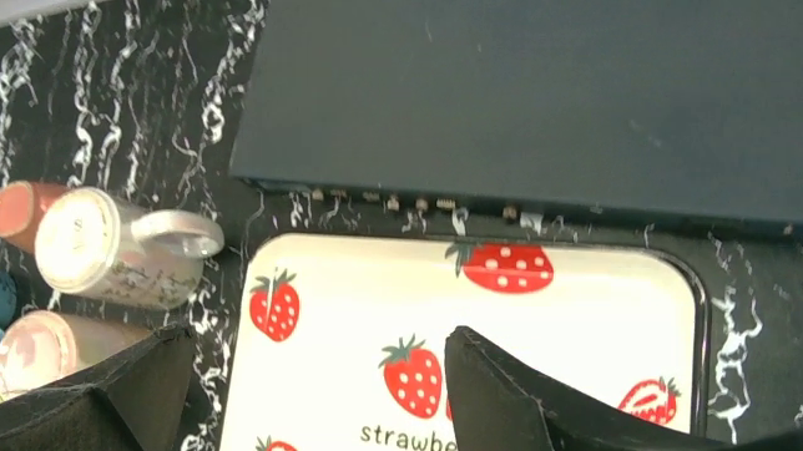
[request] In the picture, if the handle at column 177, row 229 slid a little to the right, would the sideways gap between the handle and the pink mug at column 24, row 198 widen? Return JSON.
[reply] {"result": "yes"}
[request] Suppose the handle is rotated so it points at the pink mug. Does it then point right or left in the camera's view? Return JSON.
[reply] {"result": "left"}
